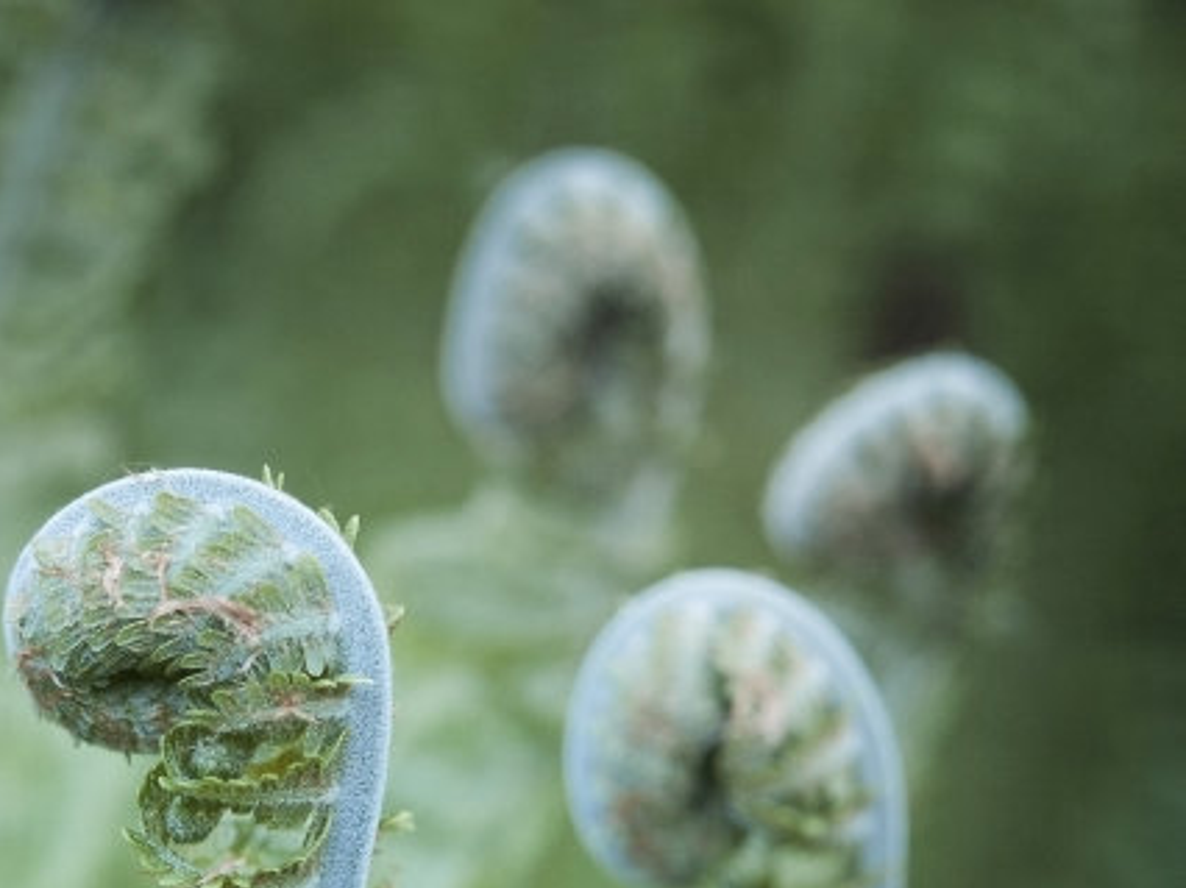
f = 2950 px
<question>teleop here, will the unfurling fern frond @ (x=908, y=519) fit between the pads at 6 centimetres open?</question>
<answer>yes</answer>
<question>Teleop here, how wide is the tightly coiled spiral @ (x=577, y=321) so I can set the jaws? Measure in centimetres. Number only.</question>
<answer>3.1</answer>
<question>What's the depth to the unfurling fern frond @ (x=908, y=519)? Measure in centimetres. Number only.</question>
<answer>33.0</answer>
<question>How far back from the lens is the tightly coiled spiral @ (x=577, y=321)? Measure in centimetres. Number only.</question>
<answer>34.7</answer>
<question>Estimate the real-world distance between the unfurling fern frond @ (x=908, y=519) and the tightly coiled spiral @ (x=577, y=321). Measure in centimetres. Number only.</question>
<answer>4.6</answer>
